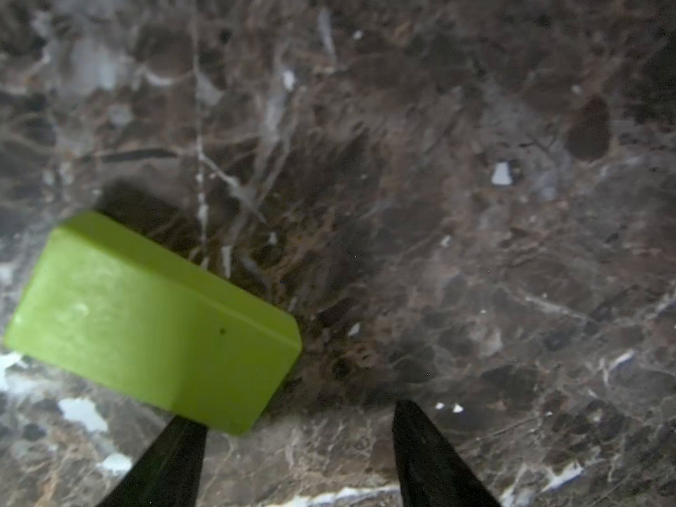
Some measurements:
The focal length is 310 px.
Does the green block at (153, 317) lie closer than 0.07 m to the tips of the claw?
=> Yes
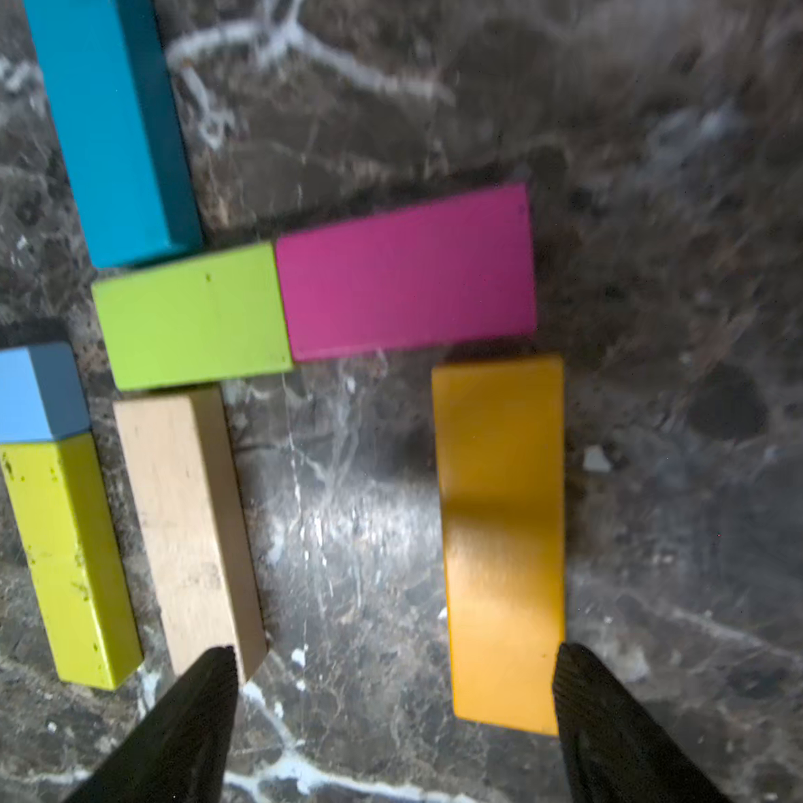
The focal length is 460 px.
Does the orange-yellow block at (501, 538) lie closer than 0.08 m to the tips of the claw?
=> Yes
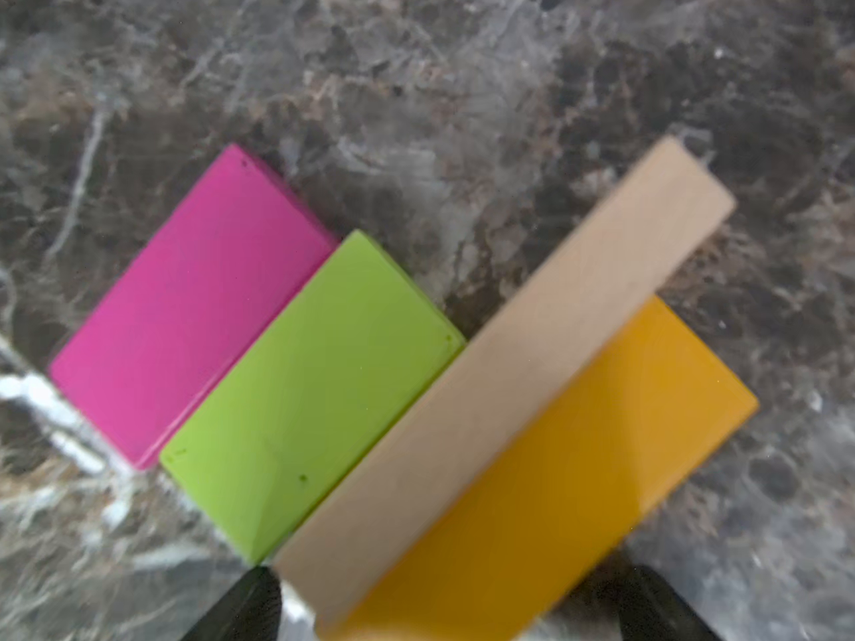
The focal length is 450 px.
Does the amber block at (561, 473) lie closer than 0.02 m to the tips of the claw?
=> No
